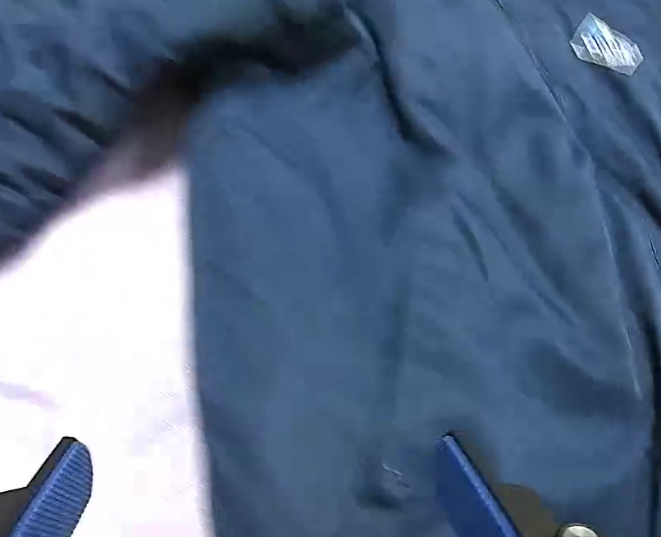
**Question:** For the point at <303, 206> and the point at <305, 371>, which is farther from the camera?
**Answer:** It's the point at <303, 206>.

**Question:** What is the distance between the camera and the lavender sheet at <69, 322>?
**Answer:** Somewhere near 20.5 cm.

**Question:** Which is nearer in depth, the point at <294, 494> or the point at <443, 322>?
**Answer:** The point at <294, 494>, it seems.

**Question:** At what distance from the camera does the point at <71, 251> appear?
**Answer:** Depth: 22.0 cm.

**Question:** How much is the distance from the lavender sheet at <69, 322> to the point at <443, 322>?
**Answer:** 16.4 cm

**Question:** More than 12 cm between the camera and the point at <172, 496>?
**Answer:** Yes

